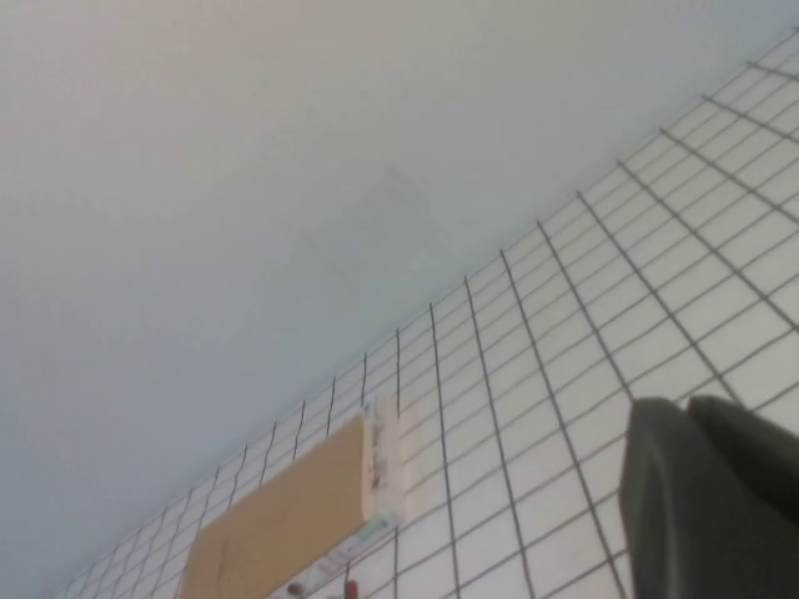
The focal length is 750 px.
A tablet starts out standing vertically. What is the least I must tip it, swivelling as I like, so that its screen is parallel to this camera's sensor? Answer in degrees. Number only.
18
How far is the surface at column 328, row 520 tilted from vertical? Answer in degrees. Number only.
88
